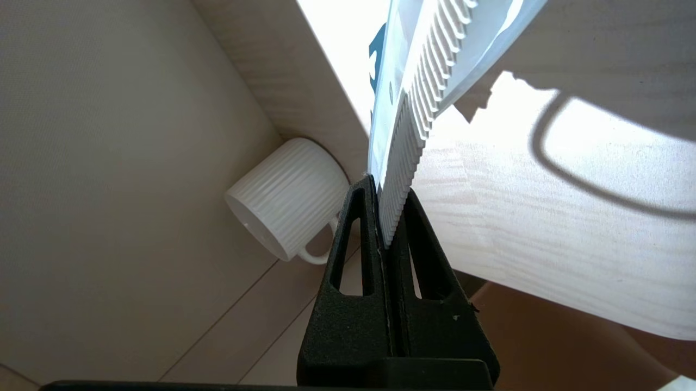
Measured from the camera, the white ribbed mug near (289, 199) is 32.3 cm away.
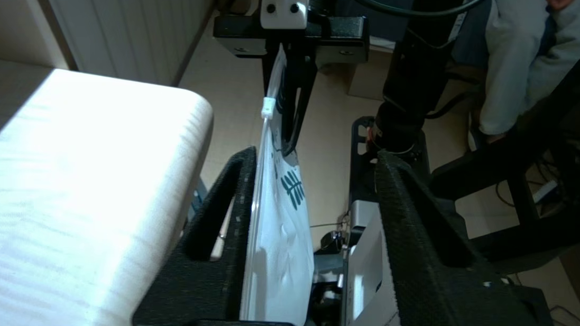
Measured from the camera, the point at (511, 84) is 131.6 cm away.
